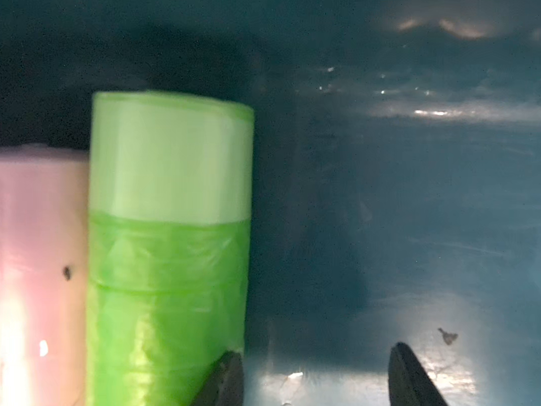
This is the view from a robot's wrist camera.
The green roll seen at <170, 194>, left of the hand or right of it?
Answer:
Left, I think.
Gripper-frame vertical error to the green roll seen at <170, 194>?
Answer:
Shift 4.5 centimeters up.
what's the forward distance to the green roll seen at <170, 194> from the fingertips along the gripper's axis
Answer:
About 0.6 centimeters, forward only.
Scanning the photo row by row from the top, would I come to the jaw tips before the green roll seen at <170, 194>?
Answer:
No.
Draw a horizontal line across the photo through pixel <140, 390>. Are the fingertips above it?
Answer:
Yes.
